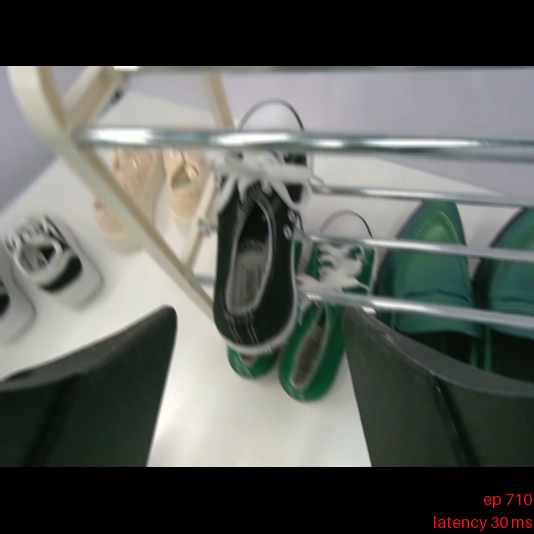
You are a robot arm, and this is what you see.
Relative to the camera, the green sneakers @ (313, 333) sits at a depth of fourteen inches.
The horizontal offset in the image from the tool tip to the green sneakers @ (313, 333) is two inches to the right.
